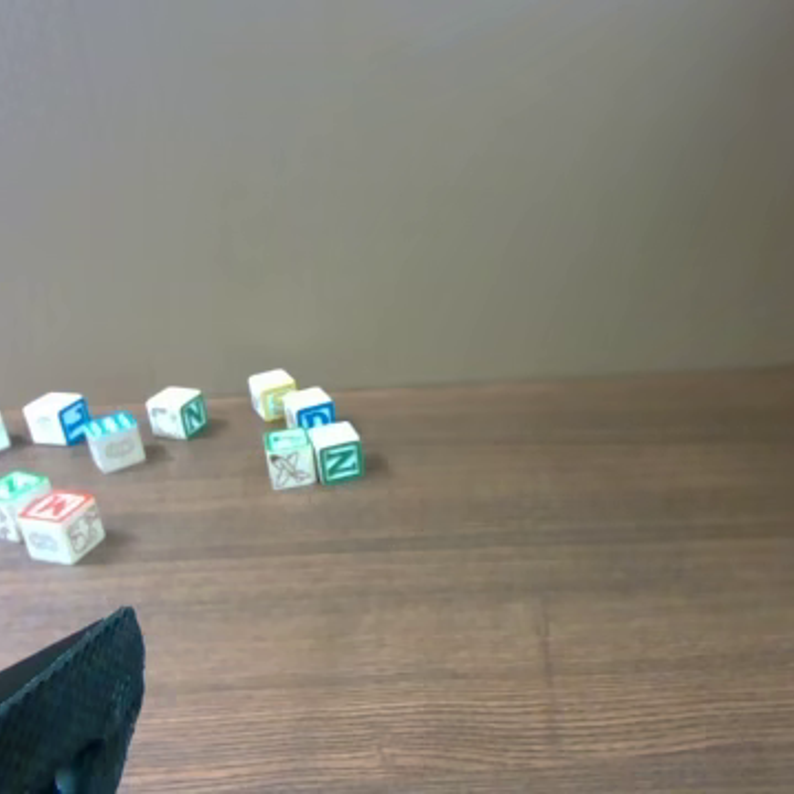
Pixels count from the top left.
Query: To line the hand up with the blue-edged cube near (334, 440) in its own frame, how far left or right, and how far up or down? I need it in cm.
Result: 10.6 centimetres to the left, 15.8 centimetres down.
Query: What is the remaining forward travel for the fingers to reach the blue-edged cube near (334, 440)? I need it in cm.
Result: 35.6 centimetres.
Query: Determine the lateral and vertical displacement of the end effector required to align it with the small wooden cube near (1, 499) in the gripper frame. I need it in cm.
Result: 29.5 centimetres to the left, 16.4 centimetres down.
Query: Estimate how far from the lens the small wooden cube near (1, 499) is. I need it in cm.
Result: 42.7 centimetres.
